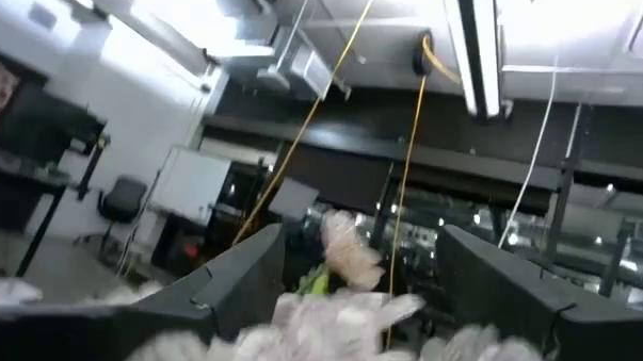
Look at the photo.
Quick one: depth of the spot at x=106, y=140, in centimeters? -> about 259.1 cm
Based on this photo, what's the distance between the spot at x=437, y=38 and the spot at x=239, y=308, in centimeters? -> about 321.1 cm
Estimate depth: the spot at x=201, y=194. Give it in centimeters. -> about 415.9 cm
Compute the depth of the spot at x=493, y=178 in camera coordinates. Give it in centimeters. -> about 306.0 cm
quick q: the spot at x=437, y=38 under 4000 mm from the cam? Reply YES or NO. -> YES
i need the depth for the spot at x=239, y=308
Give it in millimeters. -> about 69 mm
